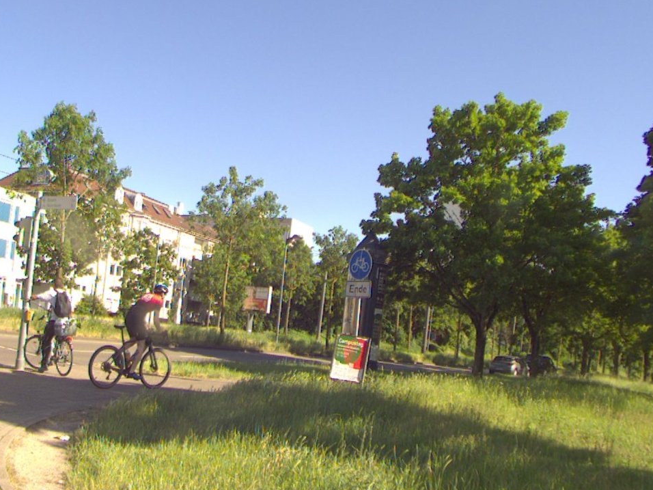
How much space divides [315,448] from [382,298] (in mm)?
19409

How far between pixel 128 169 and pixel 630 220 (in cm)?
1872

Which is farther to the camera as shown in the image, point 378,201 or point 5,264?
point 5,264

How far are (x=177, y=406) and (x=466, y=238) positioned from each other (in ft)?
60.0

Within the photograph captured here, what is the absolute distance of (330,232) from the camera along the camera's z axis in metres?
41.6

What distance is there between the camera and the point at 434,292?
30.5 m

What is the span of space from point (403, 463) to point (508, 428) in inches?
163

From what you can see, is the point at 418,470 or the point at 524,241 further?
the point at 524,241

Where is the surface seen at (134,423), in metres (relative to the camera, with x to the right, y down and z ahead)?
(-2.20, 1.96, 7.37)

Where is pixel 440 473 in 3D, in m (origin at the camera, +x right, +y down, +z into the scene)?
(1.00, 1.95, 5.99)

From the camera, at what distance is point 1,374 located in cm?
1134

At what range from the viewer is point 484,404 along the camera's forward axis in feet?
40.3

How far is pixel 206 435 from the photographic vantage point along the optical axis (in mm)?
7011

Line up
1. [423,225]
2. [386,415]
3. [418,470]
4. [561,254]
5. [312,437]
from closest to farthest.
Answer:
[418,470] → [312,437] → [386,415] → [561,254] → [423,225]

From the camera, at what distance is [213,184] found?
33840mm

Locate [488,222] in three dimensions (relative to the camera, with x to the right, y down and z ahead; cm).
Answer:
(578, -72, 2595)

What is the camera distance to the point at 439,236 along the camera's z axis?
82.5 ft

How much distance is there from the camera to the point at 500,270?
23.7m

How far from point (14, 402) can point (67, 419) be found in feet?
3.72

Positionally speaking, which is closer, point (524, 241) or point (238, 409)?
point (238, 409)

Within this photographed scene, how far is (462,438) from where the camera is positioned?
7842mm

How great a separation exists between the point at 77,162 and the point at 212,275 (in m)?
21.4

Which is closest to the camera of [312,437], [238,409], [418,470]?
[418,470]
